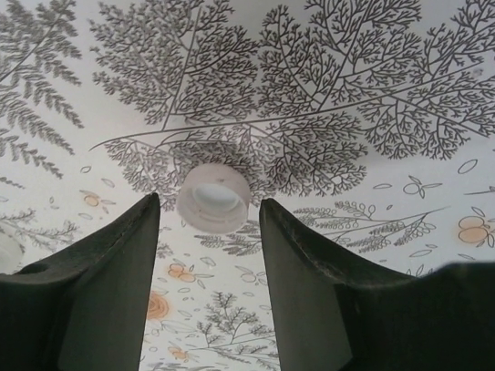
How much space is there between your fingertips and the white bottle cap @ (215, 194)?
The white bottle cap @ (215, 194) is 0.2 in away.
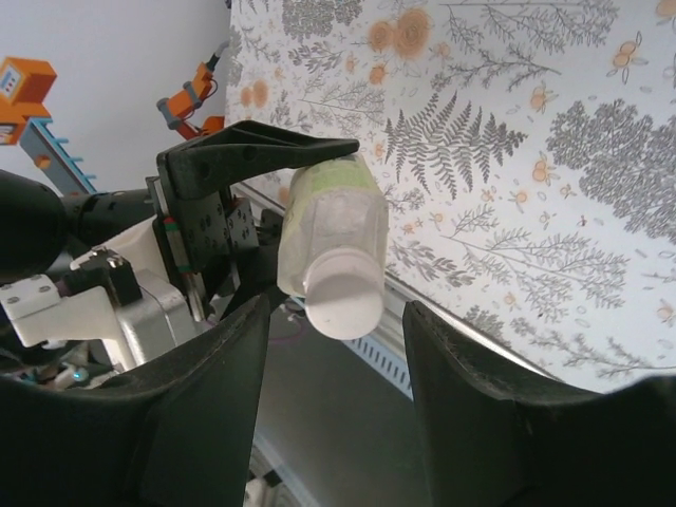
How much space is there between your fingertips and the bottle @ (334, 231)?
The bottle @ (334, 231) is 1.4 in away.
